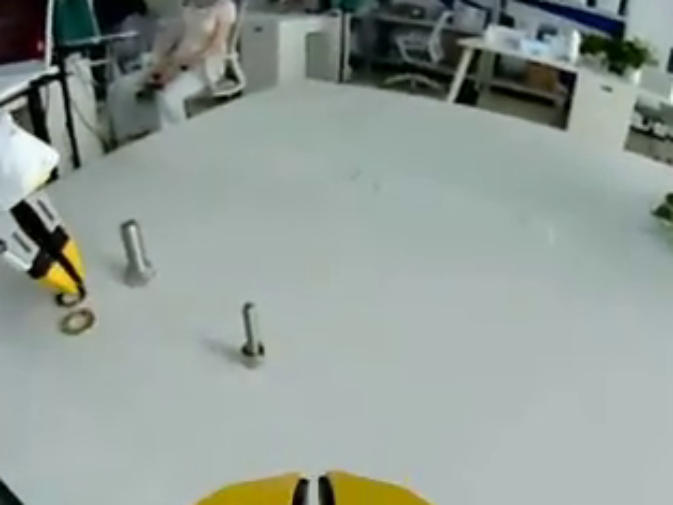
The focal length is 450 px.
<question>What is the depth separation between the spot at pixel (383, 355) and the spot at pixel (175, 233), the farther of the two?
(a) 7 cm (b) 32 cm (c) 4 cm (d) 15 cm</question>
<answer>(d) 15 cm</answer>
<question>What distance is there between the spot at pixel (33, 164) and the spot at pixel (41, 104)?
(a) 67 cm (b) 168 cm (c) 106 cm</question>
<answer>(a) 67 cm</answer>
<question>If I'm looking through this camera, how far away is the spot at pixel (41, 104)?
(a) 35 cm (b) 23 cm (c) 53 cm (d) 80 cm</question>
<answer>(d) 80 cm</answer>
<question>Is the spot at pixel (33, 164) nearer to the point the photo was taken from than the spot at pixel (607, 175)?
(a) Yes (b) No</question>
<answer>(a) Yes</answer>
<question>From the camera, how far is the spot at pixel (553, 420)?
(a) 32 cm (b) 15 cm</question>
<answer>(a) 32 cm</answer>
